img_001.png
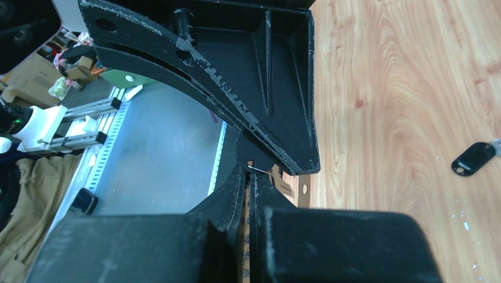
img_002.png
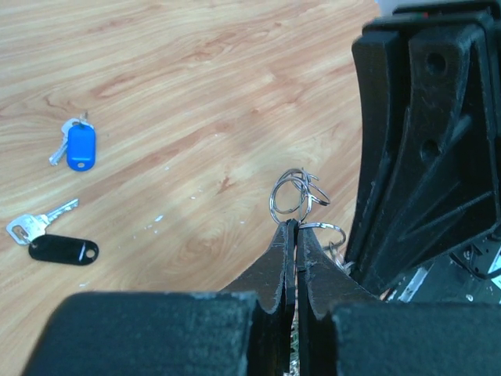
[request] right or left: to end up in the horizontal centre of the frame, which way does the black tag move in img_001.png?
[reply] Left.
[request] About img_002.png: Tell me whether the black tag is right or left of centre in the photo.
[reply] Left.
